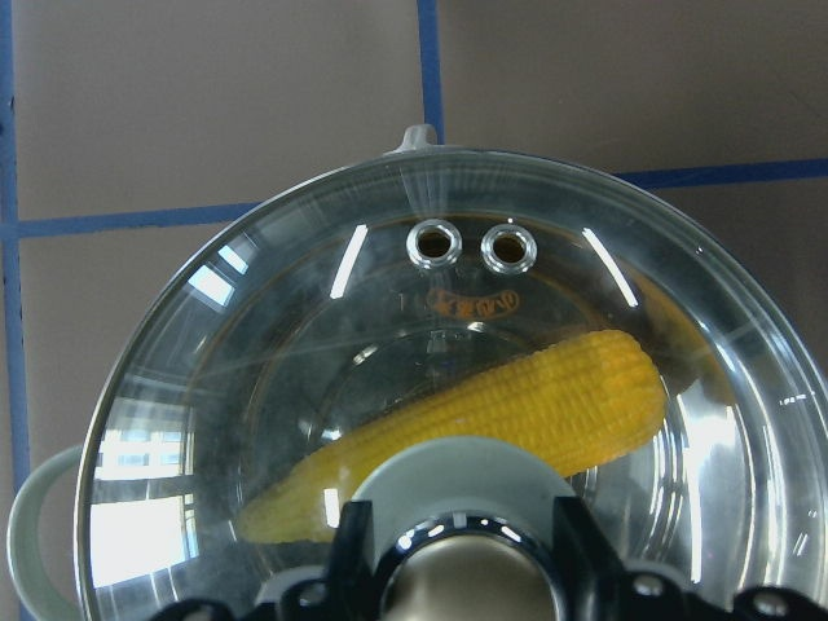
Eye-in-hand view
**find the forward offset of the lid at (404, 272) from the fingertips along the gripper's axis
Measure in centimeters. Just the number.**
10

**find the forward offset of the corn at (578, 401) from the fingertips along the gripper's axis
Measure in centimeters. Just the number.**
6

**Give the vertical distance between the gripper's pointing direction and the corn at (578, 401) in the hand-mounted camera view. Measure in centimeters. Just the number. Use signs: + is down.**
-2

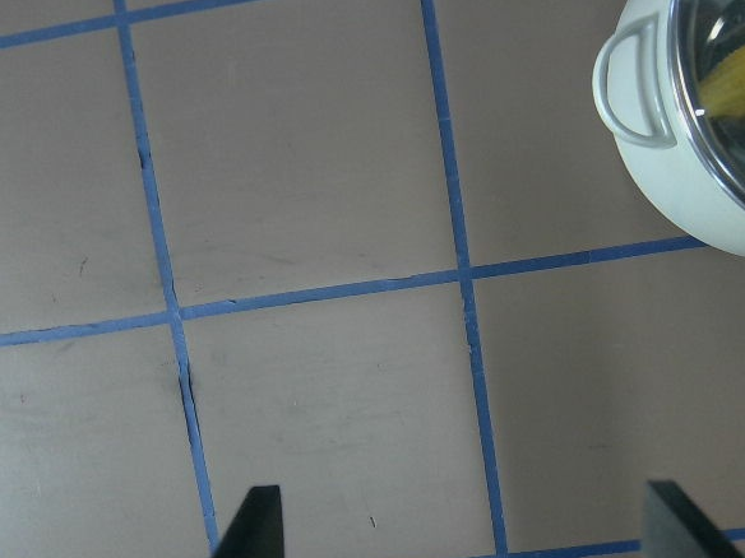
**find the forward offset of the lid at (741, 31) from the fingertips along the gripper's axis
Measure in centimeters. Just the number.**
24

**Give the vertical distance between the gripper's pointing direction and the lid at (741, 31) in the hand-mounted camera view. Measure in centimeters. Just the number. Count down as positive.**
-20

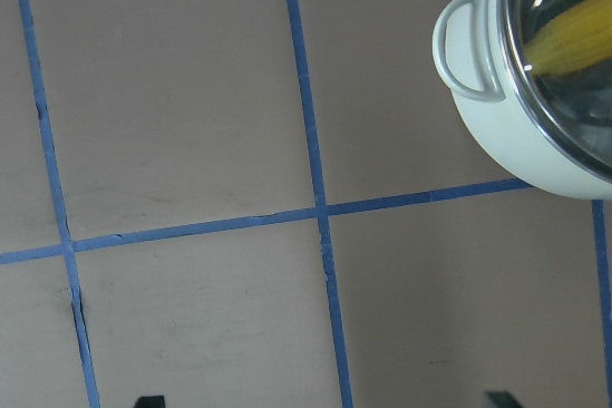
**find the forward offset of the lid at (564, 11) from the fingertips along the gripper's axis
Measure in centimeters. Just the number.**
23

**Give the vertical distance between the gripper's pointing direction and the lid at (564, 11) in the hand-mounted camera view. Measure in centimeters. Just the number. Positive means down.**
-18

